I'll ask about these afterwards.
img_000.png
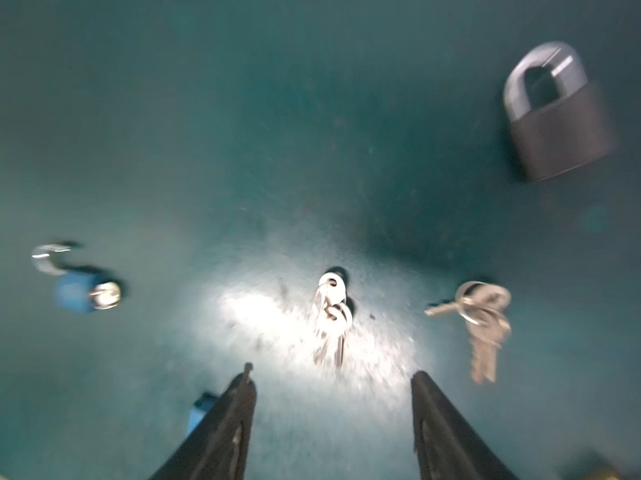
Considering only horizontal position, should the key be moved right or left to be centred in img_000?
left
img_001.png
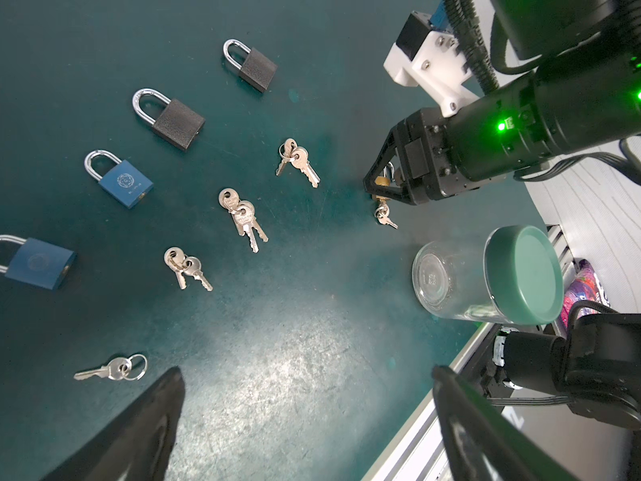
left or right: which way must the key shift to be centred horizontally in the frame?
right
